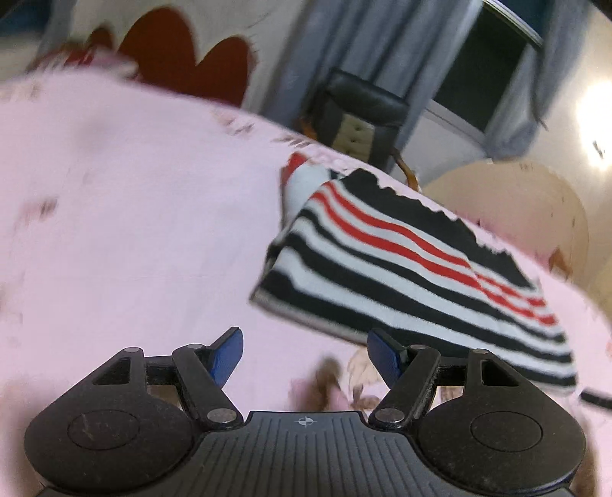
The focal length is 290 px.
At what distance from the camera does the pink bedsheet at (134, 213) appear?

The depth is 21.4cm.

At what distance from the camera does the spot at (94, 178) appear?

The depth is 21.5cm.

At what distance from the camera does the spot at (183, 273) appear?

The depth is 20.0cm.

